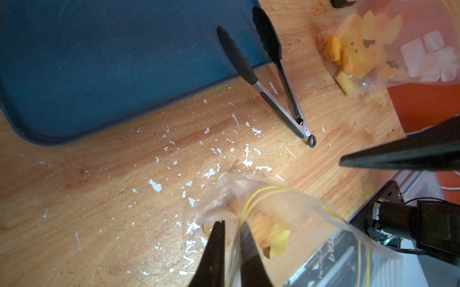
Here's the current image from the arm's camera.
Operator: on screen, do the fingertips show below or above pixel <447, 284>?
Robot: Above.
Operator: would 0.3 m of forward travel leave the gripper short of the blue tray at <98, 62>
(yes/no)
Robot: No.
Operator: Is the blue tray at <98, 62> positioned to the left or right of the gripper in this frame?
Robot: left
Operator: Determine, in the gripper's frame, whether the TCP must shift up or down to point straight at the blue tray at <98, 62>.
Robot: Up.
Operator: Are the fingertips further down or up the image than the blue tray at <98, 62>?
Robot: Down.
